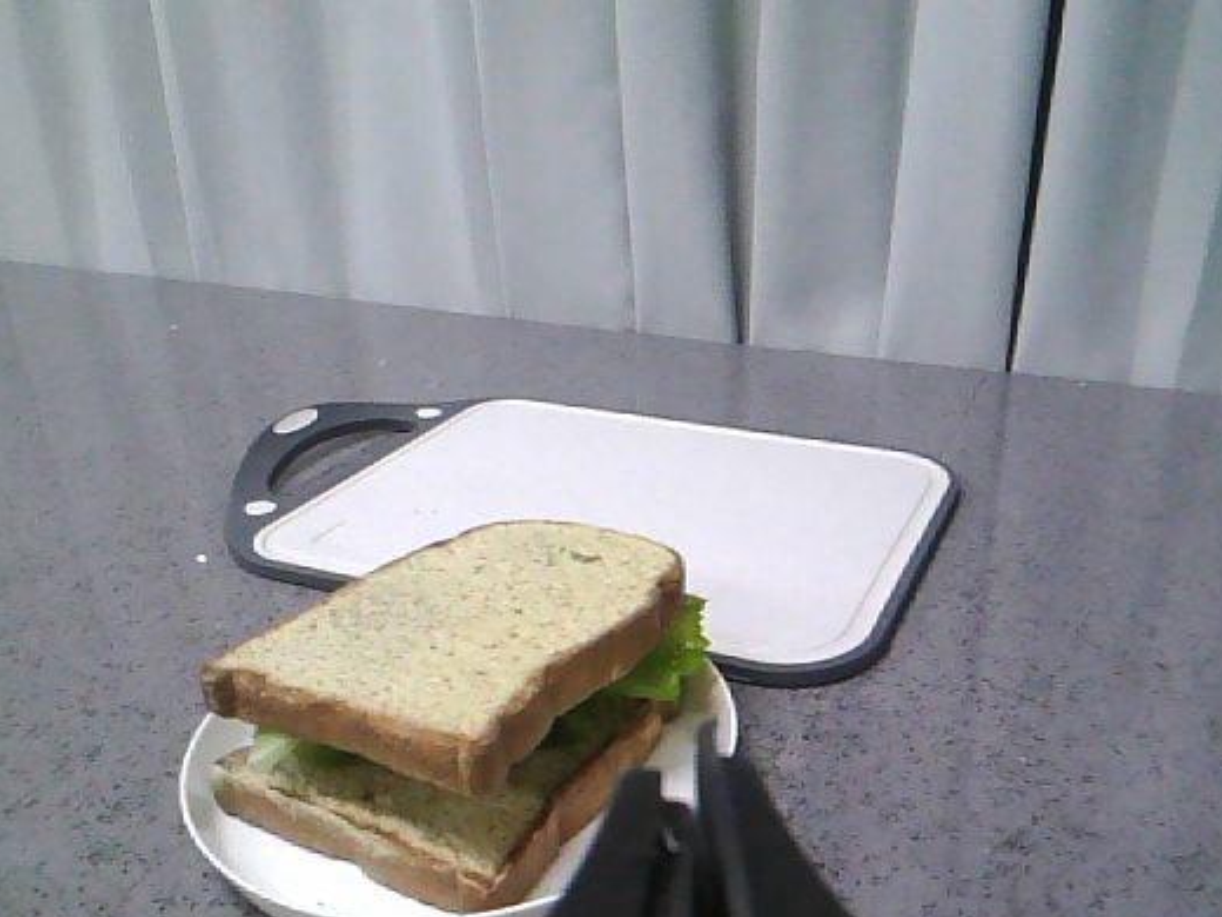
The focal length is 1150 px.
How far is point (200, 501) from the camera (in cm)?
61.7
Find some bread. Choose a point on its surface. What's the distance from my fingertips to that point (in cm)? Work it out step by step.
Where the fingertips would meet: at (697, 854), depth ≈ 11.7 cm
Bread: at (435, 668), depth ≈ 34.6 cm
Ahead = object depth - fingertip depth = 34.6 - 11.7 = 22.9 cm
Right of the fingertips ≈ -7.2 cm
Down from the fingertips ≈ 0.7 cm
Distance = sqrt(ahead^2 + right^2 + down^2) = sqrt(22.9^2 + (-7.2)^2 + 0.7^2) = 24.0 cm
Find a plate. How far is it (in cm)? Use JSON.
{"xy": [323, 894], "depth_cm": 34.9}
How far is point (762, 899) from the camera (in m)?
0.086
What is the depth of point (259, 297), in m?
0.990
